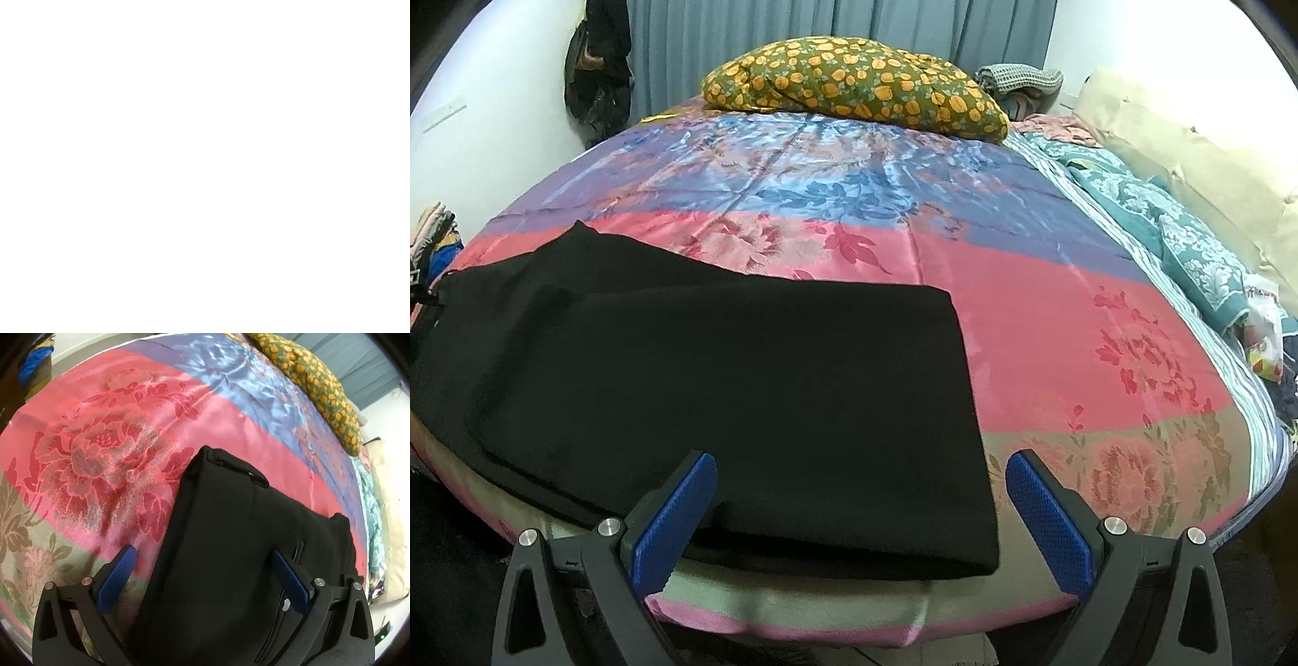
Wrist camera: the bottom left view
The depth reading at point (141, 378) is 134 millimetres.
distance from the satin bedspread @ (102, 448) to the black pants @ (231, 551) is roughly 116 millimetres
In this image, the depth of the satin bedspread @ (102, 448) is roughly 97 millimetres.
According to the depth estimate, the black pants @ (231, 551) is 91 millimetres from the camera.
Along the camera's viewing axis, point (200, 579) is 82 millimetres out.
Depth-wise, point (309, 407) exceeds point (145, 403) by 362 millimetres.
